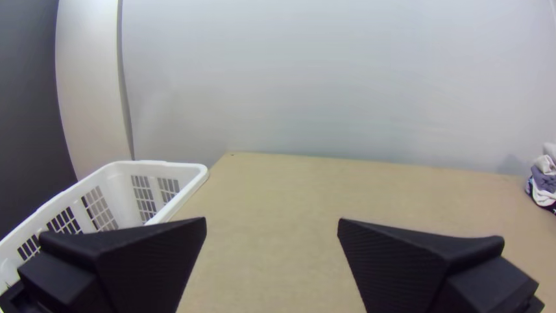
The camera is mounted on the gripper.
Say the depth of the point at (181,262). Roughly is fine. Approximately 8cm.
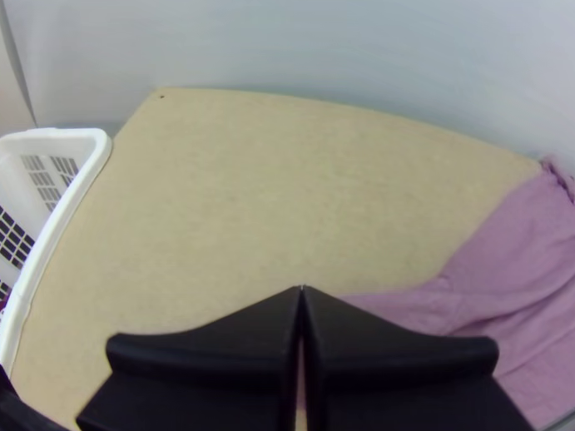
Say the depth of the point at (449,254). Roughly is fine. Approximately 24cm.
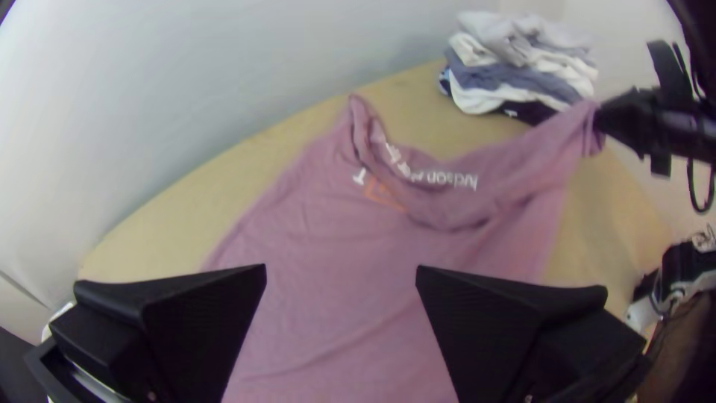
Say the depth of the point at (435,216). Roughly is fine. Approximately 32cm.
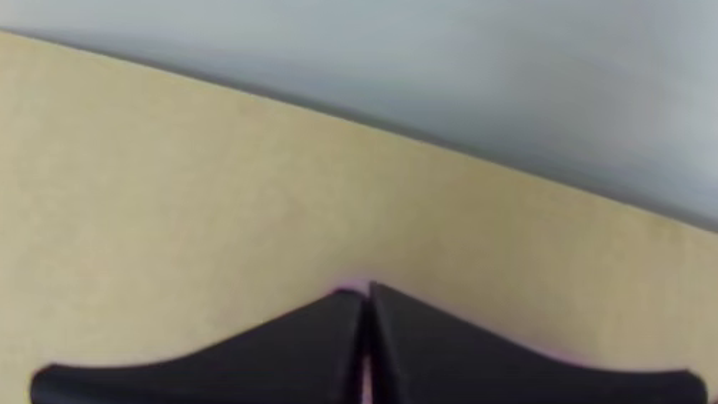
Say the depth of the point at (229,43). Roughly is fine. Approximately 28cm.
